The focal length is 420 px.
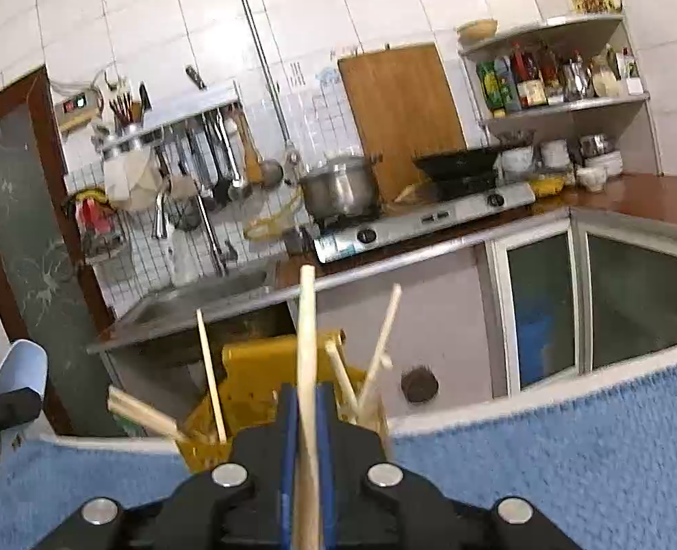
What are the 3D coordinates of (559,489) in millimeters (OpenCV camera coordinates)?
(193, 179, 290)

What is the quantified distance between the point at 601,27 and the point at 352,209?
1.257m

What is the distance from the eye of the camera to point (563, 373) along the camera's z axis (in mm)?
1306

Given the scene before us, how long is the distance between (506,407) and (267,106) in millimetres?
1431

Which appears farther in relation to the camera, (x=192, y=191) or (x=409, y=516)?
(x=192, y=191)

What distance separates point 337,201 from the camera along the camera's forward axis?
4.123 feet

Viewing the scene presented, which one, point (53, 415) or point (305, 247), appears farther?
point (53, 415)

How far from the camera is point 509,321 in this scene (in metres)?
1.219

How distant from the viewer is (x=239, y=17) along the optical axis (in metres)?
1.430

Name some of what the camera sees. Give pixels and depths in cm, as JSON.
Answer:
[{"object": "yellow utensil holder", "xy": [262, 375], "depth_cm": 34.0}, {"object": "blue towel", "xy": [611, 485], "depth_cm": 26.9}, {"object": "pale wooden chopstick", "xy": [308, 368], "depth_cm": 12.3}]

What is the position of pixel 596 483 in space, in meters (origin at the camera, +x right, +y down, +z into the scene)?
(0.224, 0.174, 0.278)

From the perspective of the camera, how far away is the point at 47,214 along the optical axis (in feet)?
4.936

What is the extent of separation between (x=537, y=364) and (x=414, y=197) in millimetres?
718

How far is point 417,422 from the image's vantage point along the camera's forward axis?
45.0cm

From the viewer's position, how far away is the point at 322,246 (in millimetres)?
1161

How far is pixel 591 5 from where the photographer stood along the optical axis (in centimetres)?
123.6

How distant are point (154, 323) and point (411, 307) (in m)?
0.743

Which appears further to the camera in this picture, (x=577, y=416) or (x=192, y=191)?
(x=192, y=191)
